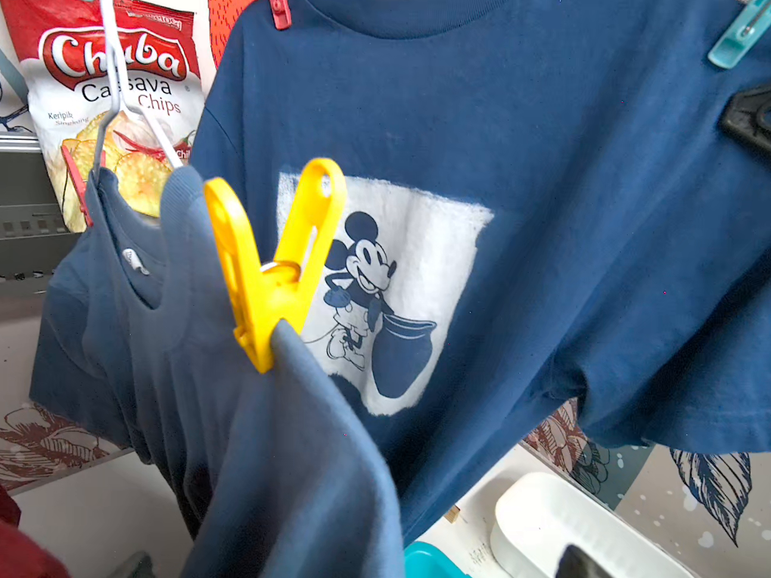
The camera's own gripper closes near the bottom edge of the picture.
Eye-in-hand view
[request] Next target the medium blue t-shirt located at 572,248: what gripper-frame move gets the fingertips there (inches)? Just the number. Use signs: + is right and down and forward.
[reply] [+5.2, -1.0, +6.9]
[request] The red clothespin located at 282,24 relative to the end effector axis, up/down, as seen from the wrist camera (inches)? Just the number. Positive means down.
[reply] -5.9
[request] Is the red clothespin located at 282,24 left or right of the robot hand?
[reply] left
